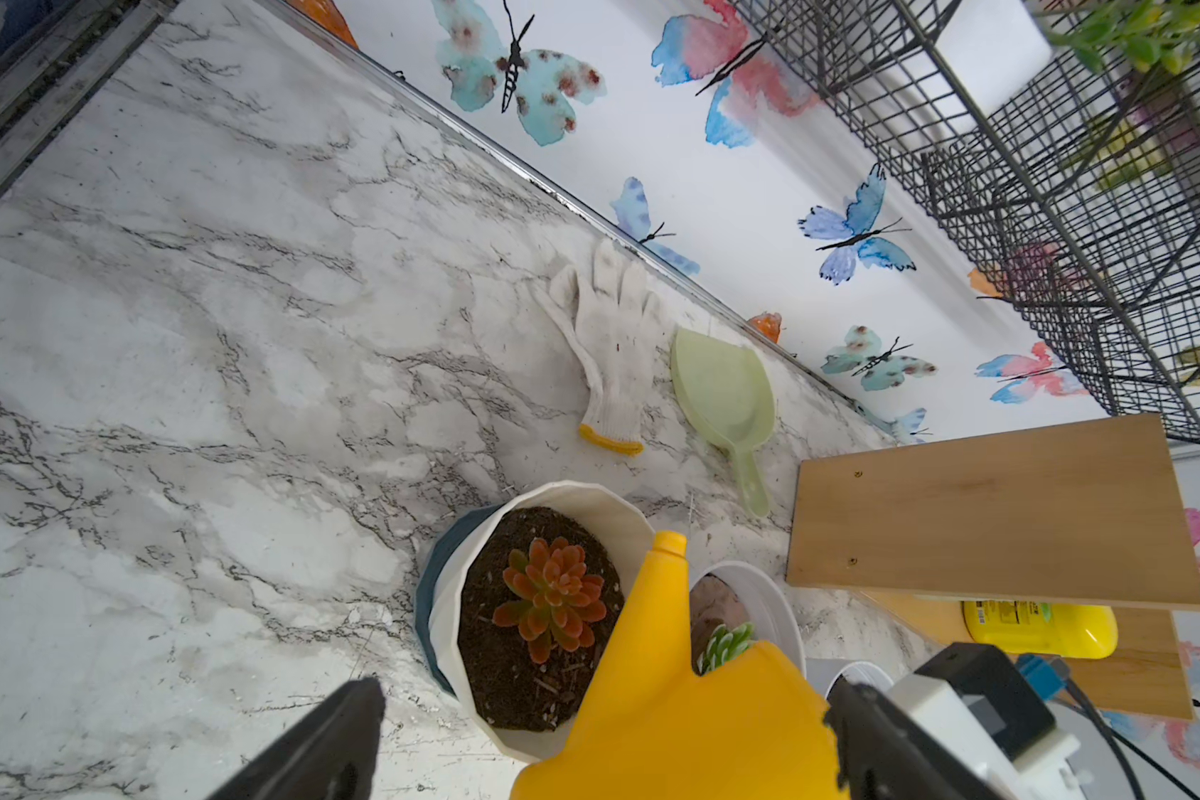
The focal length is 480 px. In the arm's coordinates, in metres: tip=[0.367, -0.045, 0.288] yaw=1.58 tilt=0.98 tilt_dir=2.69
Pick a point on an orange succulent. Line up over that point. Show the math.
Orange succulent: pixel (551, 596)
Where the gripper would land: (373, 654)
Offset right in the picture ≈ 0.069 m
Offset up in the picture ≈ 0.030 m
Picture right, in the arm's axes = (cos(yaw), sin(yaw)) = (cos(1.58), sin(1.58)) = (-0.009, 1.000)
Picture up, in the arm's axes = (-sin(yaw), cos(yaw)) = (-1.000, -0.009)
Move = offset right × picture right + offset up × picture up = 0.069 × (-0.009, 1.000) + 0.030 × (-1.000, -0.009) = (-0.031, 0.069) m
Goal = tip + move = (0.367, -0.045) + (-0.031, 0.069) = (0.336, 0.024) m
Distance to move = √((-0.031)² + 0.069²) = 0.076 m
Already lined up (within 0.02 m)? 0.076 ≥ 0.02, so no
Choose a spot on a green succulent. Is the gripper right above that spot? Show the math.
Green succulent: pixel (725, 643)
Where the gripper would land: (373, 654)
Offset right in the picture ≈ 0.202 m
Offset up in the picture ≈ 0.005 m
Picture right, in the arm's axes = (cos(yaw), sin(yaw)) = (cos(1.58), sin(1.58)) = (-0.009, 1.000)
Picture up, in the arm's axes = (-sin(yaw), cos(yaw)) = (-1.000, -0.009)
Move = offset right × picture right + offset up × picture up = 0.202 × (-0.009, 1.000) + 0.005 × (-1.000, -0.009) = (-0.007, 0.202) m
Goal = tip + move = (0.367, -0.045) + (-0.007, 0.202) = (0.360, 0.157) m
Distance to move = √((-0.007)² + 0.202²) = 0.202 m
Lined up (within 0.02 m)? 0.202 ≥ 0.02, so no
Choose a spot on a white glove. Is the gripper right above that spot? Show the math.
White glove: pixel (611, 348)
Where the gripper would land: (373, 654)
Offset right in the picture ≈ 0.171 m
Offset up in the picture ≈ 0.255 m
Picture right, in the arm's axes = (cos(yaw), sin(yaw)) = (cos(1.58), sin(1.58)) = (-0.009, 1.000)
Picture up, in the arm's axes = (-sin(yaw), cos(yaw)) = (-1.000, -0.009)
Move = offset right × picture right + offset up × picture up = 0.171 × (-0.009, 1.000) + 0.255 × (-1.000, -0.009) = (-0.257, 0.169) m
Goal = tip + move = (0.367, -0.045) + (-0.257, 0.169) = (0.110, 0.124) m
Distance to move = √((-0.257)² + 0.169²) = 0.308 m
Lined up (within 0.02 m)? 0.308 ≥ 0.02, so no
